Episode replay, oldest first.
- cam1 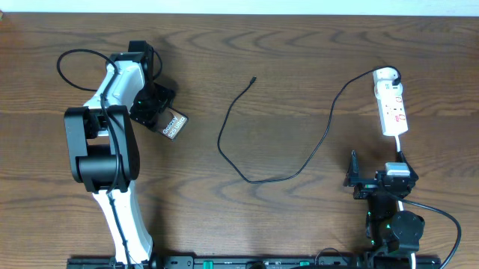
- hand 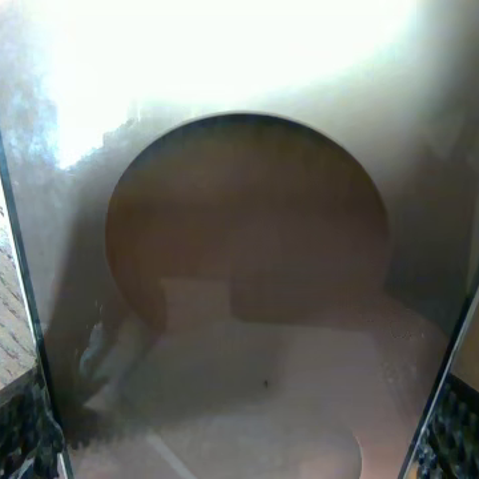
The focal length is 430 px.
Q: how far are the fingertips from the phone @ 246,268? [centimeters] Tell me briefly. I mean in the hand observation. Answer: My estimate: 3.2cm.
